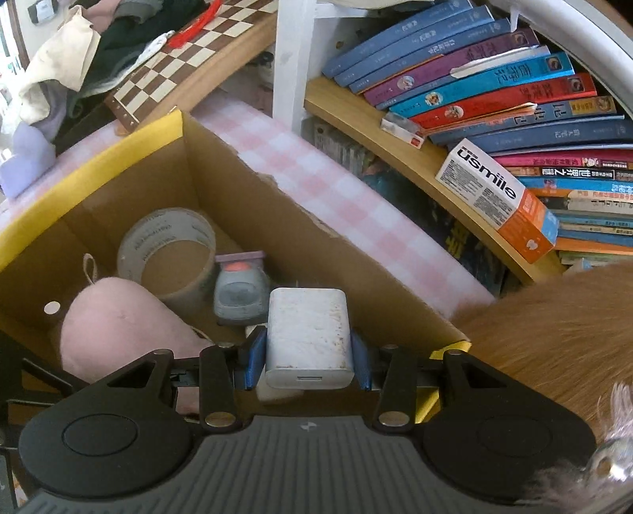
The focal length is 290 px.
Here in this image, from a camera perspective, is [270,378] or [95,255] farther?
[95,255]

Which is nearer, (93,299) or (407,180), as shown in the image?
(93,299)

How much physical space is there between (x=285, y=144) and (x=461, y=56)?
230mm

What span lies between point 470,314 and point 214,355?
0.818 ft

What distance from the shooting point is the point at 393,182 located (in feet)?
1.236

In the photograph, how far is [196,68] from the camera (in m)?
0.272

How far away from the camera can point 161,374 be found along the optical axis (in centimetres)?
7.0

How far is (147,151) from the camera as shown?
180 mm

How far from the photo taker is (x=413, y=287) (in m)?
0.261

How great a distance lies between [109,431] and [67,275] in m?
0.213

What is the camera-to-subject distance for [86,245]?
0.606 ft

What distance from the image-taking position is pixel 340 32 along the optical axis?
30.3 cm

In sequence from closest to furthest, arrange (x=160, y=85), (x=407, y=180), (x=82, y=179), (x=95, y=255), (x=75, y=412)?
1. (x=75, y=412)
2. (x=82, y=179)
3. (x=95, y=255)
4. (x=160, y=85)
5. (x=407, y=180)

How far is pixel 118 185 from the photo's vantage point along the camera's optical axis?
177 millimetres

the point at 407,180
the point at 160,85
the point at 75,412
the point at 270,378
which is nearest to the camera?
the point at 75,412

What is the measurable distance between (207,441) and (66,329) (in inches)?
5.23

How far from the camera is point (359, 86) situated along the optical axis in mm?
331

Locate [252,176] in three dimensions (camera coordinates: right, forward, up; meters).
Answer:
(-0.031, 0.162, 0.050)

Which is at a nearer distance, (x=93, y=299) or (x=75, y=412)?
(x=75, y=412)

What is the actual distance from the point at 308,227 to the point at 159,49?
387mm

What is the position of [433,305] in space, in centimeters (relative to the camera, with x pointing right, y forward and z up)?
(11.7, 25.3, -3.8)

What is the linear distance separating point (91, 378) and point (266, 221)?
139 millimetres

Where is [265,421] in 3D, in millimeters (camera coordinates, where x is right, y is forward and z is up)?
(-9, 56, -34)
